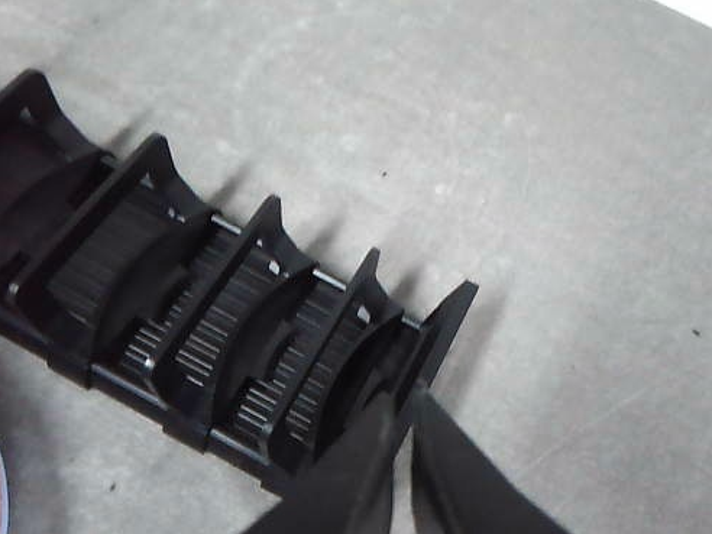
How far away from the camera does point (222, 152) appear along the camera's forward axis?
1.398 ft

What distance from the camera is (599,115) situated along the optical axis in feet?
1.574

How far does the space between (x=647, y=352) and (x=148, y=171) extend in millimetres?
307

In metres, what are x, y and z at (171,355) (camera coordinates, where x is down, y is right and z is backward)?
(0.039, -0.081, -0.295)

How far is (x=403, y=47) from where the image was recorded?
48.8 centimetres

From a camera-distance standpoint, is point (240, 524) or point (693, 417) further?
point (693, 417)

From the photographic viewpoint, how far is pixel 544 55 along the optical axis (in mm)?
501

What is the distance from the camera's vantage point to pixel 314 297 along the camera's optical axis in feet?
1.229

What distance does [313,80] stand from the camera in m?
0.463

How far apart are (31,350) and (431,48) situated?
13.28 inches

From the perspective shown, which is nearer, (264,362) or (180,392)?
(180,392)

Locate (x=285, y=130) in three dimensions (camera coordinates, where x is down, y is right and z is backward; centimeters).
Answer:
(-9.1, -4.7, -44.0)

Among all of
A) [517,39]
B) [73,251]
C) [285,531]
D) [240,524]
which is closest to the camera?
[285,531]

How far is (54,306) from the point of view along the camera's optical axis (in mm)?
314

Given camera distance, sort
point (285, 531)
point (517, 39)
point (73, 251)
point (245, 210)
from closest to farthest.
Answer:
1. point (285, 531)
2. point (73, 251)
3. point (245, 210)
4. point (517, 39)

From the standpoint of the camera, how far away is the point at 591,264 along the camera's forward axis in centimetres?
41.9

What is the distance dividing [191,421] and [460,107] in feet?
0.934

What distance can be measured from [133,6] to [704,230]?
1.413 feet

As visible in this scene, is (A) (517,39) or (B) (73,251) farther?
(A) (517,39)

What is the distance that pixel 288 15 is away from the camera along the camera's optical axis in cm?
48.8

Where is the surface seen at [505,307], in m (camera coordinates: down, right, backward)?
(0.025, 0.093, -0.398)

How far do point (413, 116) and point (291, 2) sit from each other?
0.133 m

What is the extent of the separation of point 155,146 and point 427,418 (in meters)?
0.265
